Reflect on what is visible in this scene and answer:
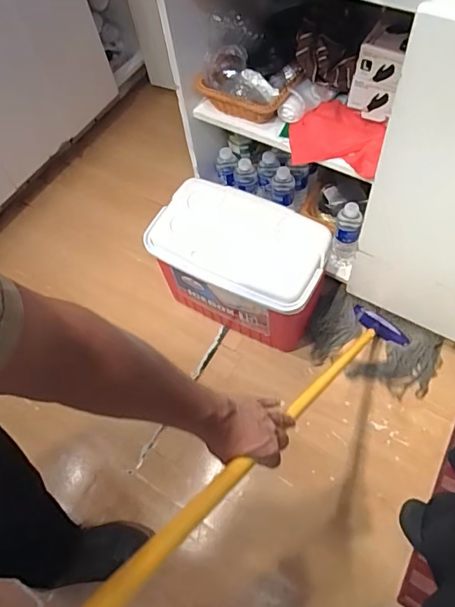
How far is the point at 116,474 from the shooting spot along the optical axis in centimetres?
116.7

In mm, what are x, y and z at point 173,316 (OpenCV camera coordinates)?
(-150, 34, 1353)

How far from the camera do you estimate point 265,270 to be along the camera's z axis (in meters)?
1.012

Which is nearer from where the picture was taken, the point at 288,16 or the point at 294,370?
the point at 288,16

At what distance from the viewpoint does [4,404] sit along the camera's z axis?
1.235 m

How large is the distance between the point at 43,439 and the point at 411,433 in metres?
0.887

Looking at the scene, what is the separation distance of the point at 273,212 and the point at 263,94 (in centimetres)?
25.7

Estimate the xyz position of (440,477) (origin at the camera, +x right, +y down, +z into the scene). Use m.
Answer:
(0.473, 0.382, 1.105)

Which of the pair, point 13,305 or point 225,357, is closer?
point 13,305

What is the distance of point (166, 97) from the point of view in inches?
68.40

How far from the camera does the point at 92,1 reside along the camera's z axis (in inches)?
63.50

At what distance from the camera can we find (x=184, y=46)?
1030 millimetres

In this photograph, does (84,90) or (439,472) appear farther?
(84,90)

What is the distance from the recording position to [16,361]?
0.321 m

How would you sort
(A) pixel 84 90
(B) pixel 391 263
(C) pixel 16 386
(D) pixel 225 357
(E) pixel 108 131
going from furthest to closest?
(E) pixel 108 131 > (A) pixel 84 90 > (D) pixel 225 357 > (B) pixel 391 263 > (C) pixel 16 386

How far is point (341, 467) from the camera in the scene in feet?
3.695

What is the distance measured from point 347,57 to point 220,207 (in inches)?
16.16

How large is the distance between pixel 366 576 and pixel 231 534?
0.288 meters

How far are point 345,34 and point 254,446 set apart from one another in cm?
80.2

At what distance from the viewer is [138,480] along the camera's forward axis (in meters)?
1.156

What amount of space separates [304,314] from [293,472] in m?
0.387

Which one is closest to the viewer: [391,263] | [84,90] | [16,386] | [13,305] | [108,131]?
[13,305]

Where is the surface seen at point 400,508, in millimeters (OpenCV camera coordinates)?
(370, 432, 1068)
